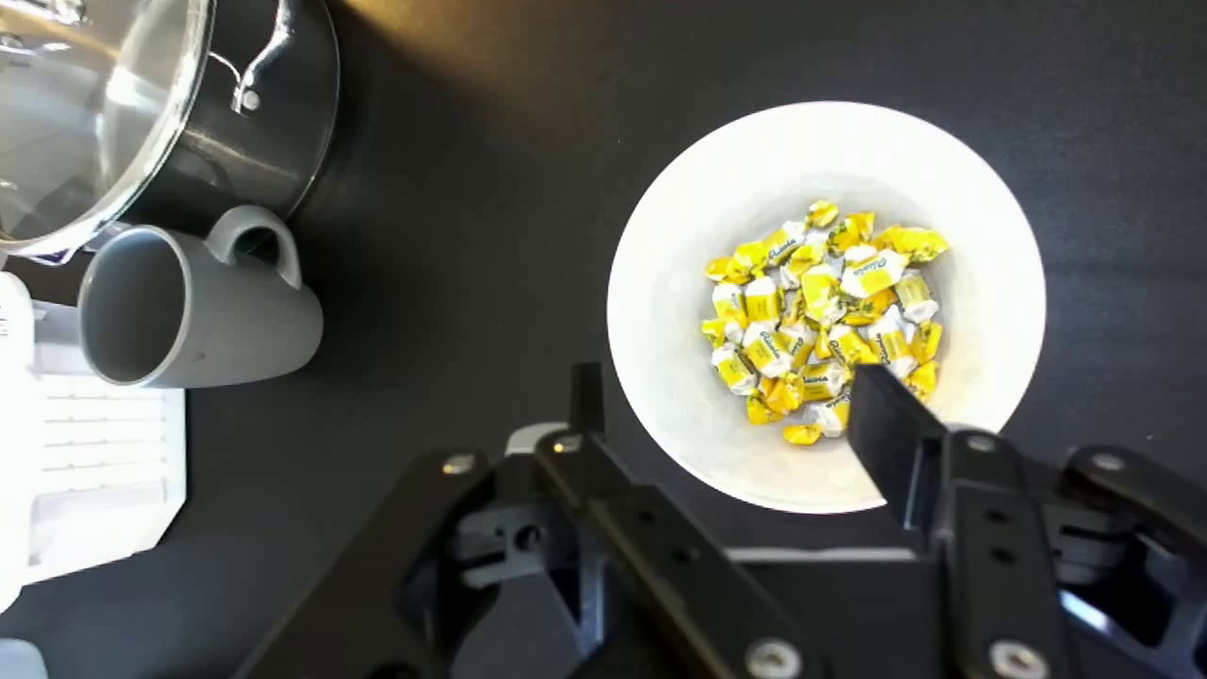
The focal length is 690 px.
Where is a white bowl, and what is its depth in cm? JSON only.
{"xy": [659, 311], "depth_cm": 31.6}
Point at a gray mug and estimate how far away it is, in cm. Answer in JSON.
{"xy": [225, 324], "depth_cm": 37.5}
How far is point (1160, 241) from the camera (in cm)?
29.2
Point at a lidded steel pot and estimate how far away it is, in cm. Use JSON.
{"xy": [237, 160], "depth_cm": 41.4}
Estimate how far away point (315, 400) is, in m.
0.46
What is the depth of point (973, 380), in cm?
27.0
